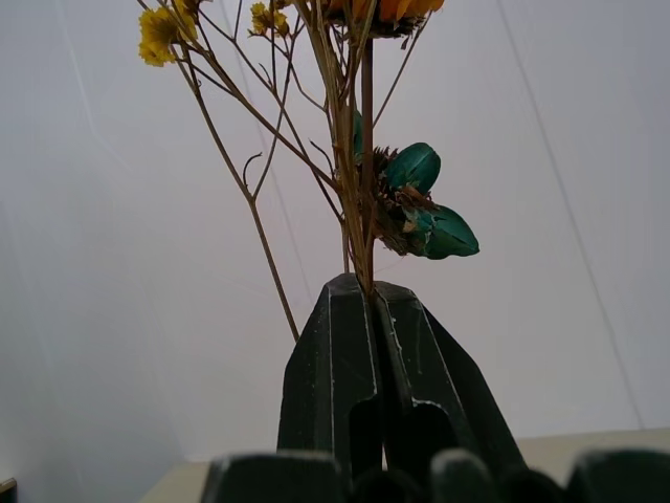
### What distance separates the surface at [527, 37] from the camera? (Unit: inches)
Depth: 20.5 in.

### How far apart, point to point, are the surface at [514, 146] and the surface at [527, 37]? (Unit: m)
Estimated: 0.136 m.

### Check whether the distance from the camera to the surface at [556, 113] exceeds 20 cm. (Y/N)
Y.

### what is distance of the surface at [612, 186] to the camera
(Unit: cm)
Depth: 52.1 cm.

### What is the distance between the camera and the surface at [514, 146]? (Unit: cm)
Approximately 54.2 cm.

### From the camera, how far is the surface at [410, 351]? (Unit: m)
0.067 m from the camera.

